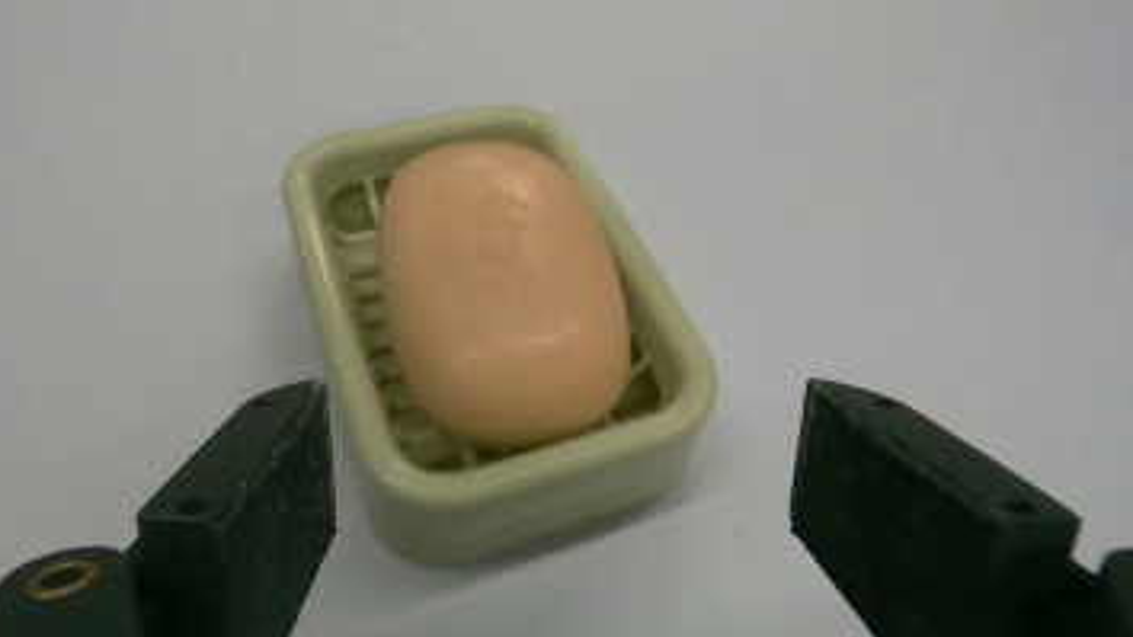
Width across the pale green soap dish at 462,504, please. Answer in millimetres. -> Approximately 83 millimetres.
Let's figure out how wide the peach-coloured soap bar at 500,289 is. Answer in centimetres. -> Around 5.4 centimetres, I'd say.
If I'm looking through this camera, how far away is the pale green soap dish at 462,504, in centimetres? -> Around 14.3 centimetres.
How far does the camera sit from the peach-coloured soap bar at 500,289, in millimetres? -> Somewhere near 155 millimetres.
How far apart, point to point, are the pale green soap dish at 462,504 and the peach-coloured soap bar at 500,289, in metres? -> The distance is about 0.048 metres.
